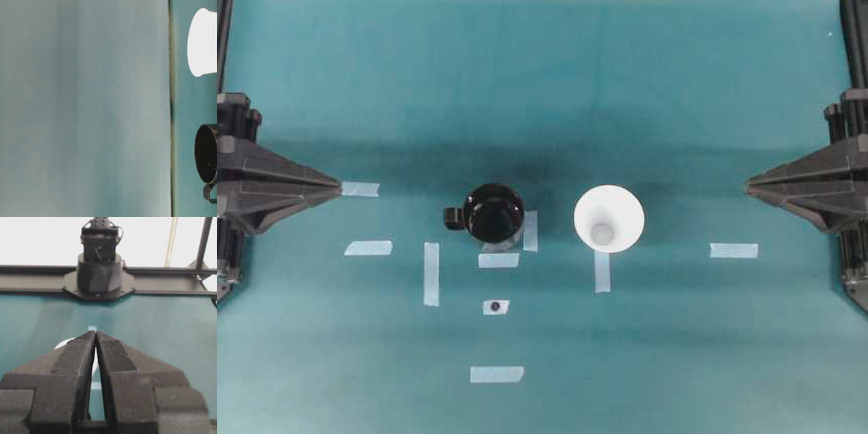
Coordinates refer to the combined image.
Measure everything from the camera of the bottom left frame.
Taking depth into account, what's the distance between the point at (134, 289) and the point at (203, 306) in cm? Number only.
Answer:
18.2
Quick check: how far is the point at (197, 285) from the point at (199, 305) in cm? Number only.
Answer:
12.9
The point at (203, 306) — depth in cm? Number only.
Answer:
72.6
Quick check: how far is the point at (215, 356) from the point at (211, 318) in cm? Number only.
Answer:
14.5
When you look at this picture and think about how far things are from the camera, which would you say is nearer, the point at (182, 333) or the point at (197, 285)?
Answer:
point at (182, 333)
